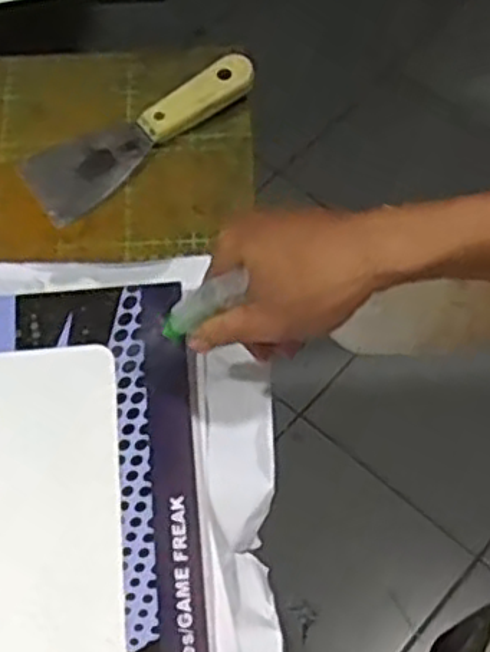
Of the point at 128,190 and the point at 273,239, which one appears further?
the point at 128,190

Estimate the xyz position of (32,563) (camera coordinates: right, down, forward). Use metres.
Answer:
(-0.133, 0.149, 0.517)

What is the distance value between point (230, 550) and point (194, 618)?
0.183ft

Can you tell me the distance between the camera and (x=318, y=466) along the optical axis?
1486 mm

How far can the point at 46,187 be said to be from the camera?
667 millimetres

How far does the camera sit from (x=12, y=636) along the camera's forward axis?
496 mm

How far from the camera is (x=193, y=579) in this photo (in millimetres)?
510

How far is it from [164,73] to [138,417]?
31.9 cm

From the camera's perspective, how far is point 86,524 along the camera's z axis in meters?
0.529

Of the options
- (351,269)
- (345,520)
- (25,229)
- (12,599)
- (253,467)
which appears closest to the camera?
(351,269)

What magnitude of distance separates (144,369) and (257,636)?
192 millimetres

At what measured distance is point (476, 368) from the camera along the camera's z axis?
1.502m

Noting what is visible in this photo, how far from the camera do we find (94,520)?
530 millimetres

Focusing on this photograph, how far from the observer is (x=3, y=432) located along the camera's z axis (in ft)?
1.826

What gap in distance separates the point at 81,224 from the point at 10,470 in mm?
206

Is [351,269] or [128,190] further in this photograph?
[128,190]

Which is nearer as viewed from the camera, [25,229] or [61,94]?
[25,229]

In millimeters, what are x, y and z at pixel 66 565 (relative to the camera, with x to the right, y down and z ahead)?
(-111, 150, 517)

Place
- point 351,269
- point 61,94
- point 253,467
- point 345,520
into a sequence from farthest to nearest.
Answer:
point 345,520
point 61,94
point 253,467
point 351,269

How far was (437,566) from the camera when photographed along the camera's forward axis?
4.727 feet

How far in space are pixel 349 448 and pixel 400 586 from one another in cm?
25.3

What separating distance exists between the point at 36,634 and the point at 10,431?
0.438 ft

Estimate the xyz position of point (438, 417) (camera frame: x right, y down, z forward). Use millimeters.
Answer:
(350, 166, 1510)
